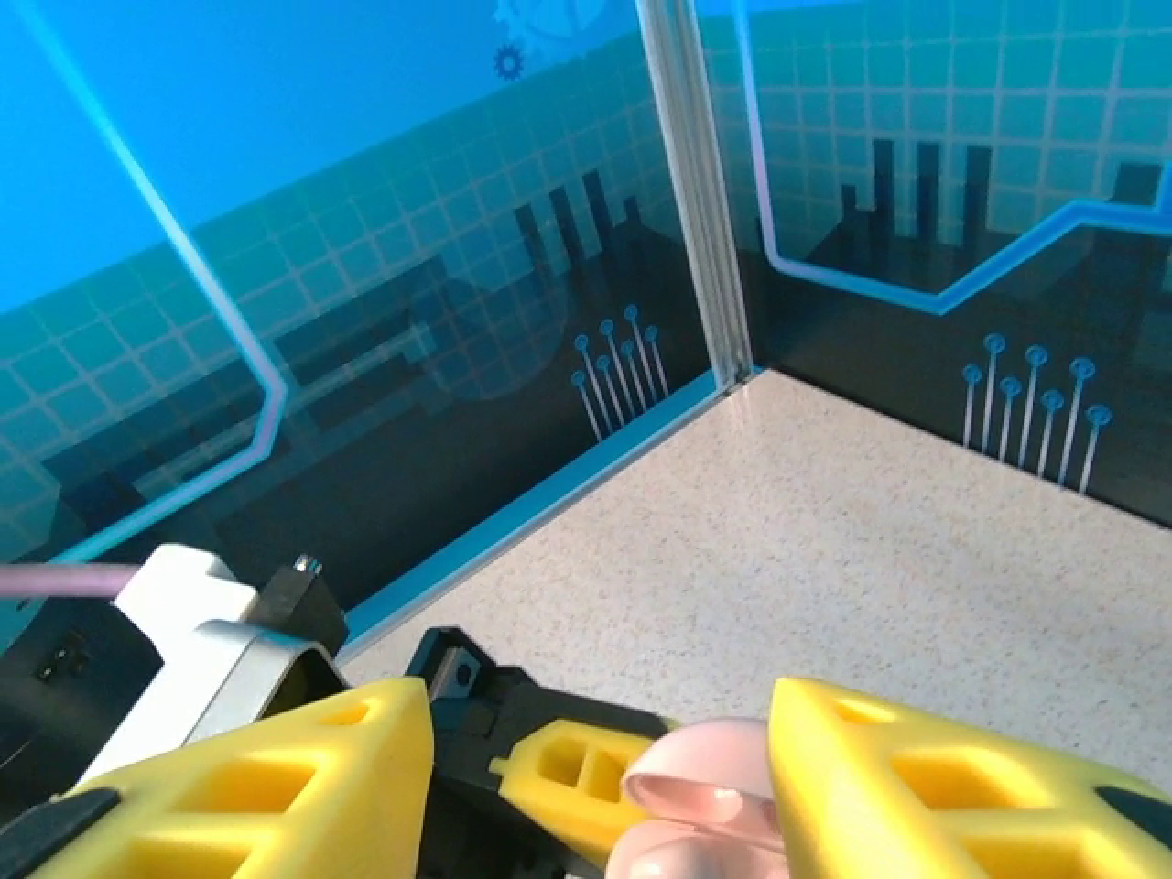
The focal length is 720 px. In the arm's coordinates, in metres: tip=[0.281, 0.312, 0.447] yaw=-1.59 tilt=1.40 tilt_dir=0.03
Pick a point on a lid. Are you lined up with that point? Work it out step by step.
Lid: pixel (716, 766)
Where the gripper would land if it went straight down: below the picture
Error right in the picture ≈ 0.012 m
Error up in the picture ≈ 0.014 m
Picture right, in the arm's axes = (cos(yaw), sin(yaw)) = (cos(-1.59), sin(-1.59)) = (-0.019, -1.000)
Picture up, in the arm's axes = (-sin(yaw), cos(yaw)) = (1.000, -0.019)
Move = error right × picture right + error up × picture up = 0.012 × (-0.019, -1.000) + 0.014 × (1.000, -0.019) = (0.014, -0.012) m
Target = tip + move = (0.281, 0.312) + (0.014, -0.012) = (0.295, 0.300) m
Distance to move = √(0.014² + (-0.012)²) = 0.018 m
Lined up (within 0.02 m)? 0.018 < 0.02, so yes
